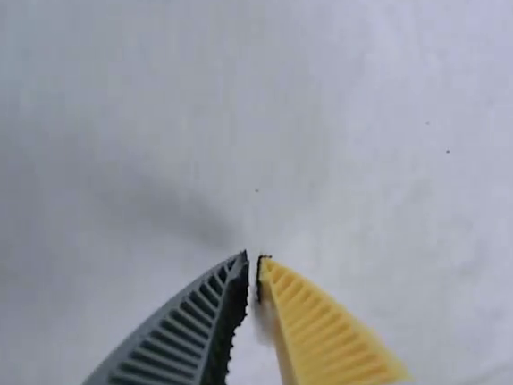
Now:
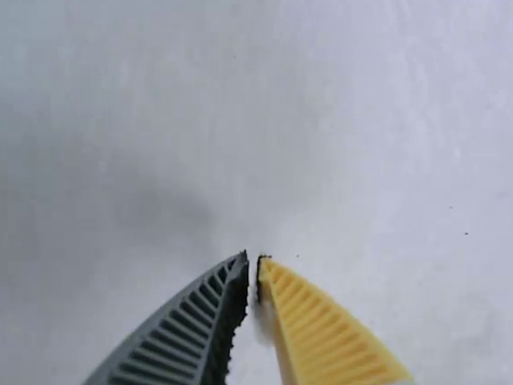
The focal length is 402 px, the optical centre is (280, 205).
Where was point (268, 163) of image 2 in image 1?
[215, 95]
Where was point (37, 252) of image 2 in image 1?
out of view
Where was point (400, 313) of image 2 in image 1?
[377, 247]
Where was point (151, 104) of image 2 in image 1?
[77, 41]
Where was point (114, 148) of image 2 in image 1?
[43, 94]
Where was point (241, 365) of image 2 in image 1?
hidden
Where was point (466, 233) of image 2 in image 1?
[444, 155]
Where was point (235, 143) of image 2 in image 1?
[176, 76]
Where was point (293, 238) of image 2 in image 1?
[252, 177]
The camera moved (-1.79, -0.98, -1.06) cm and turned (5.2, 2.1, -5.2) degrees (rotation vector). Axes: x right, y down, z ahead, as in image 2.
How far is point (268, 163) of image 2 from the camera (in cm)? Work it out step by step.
In image 1: (215, 95)
Lens distortion: small
Without the rotation = (215, 95) rotated by (-5.2, -2.1, 5.2) degrees = (210, 127)
Parallax in x = 210 - 268 = -58 px
Pixels from centre = 210 - 280 = -70 px
Depth = (focal length * move right - pixels from centre * move ahead) / parallax = (402 * (-1.79) - (-70) * (-1.06)) / (-58) = (-719.58 - 74.2) / (-58) = -793.78 / (-58) = 13.7 cm
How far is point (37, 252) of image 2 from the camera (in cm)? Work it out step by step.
In image 1: out of view, so can't triangulate
Depth by eye ~ 12.5 cm
